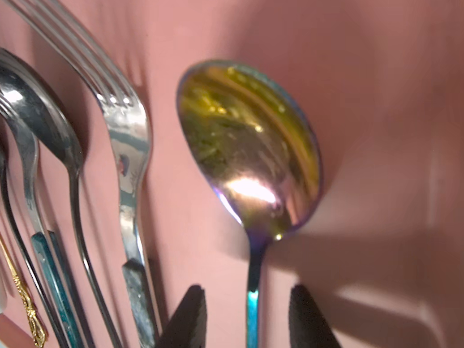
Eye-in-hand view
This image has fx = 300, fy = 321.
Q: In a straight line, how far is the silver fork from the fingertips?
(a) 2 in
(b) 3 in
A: b
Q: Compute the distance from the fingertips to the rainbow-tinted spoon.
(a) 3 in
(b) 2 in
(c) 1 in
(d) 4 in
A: b
